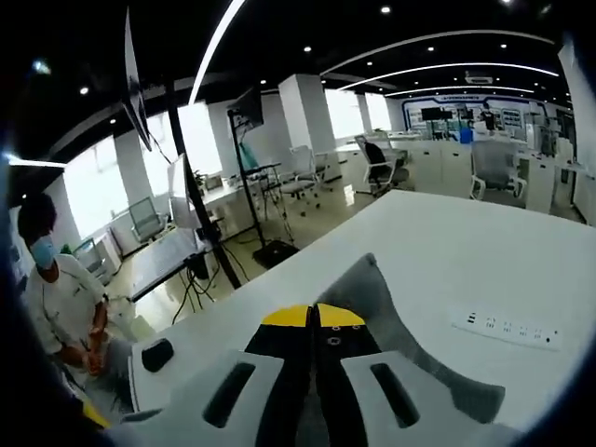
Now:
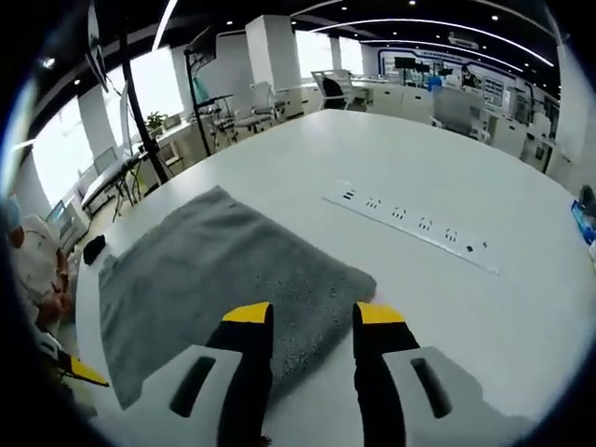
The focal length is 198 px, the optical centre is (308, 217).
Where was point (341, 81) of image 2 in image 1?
[381, 144]
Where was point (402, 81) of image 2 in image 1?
[431, 133]
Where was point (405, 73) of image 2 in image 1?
[433, 124]
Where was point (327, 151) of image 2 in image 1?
[432, 261]
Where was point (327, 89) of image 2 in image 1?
[370, 155]
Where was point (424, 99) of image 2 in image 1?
[461, 155]
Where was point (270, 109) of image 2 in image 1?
[312, 175]
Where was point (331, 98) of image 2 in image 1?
[376, 165]
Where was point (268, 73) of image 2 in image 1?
[306, 135]
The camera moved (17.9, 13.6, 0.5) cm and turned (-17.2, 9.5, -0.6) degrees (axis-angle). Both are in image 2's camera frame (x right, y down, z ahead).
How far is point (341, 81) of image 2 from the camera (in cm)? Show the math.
Match in image 1: (381, 144)
Lens distortion: too large to triangulate
Estimated depth ≈ 204.1 cm
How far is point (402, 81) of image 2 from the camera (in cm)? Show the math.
Match in image 1: (431, 133)
Lens distortion: too large to triangulate
Estimated depth ≈ 399.5 cm
